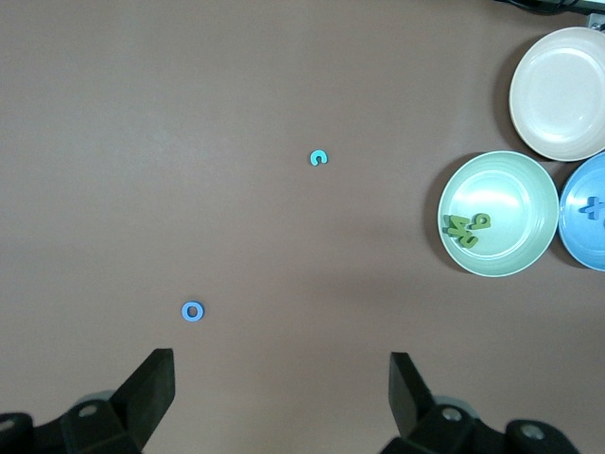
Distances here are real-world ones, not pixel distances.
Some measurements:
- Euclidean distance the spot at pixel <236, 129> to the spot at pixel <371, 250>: 11.1 in
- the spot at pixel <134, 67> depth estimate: 21.0 in
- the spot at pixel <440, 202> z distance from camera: 22.1 in
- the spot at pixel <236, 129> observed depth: 21.8 in
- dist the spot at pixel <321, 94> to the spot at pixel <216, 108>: 6.3 in
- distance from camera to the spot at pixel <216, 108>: 21.6 in
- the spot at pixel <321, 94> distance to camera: 21.9 in
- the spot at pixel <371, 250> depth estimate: 23.2 in
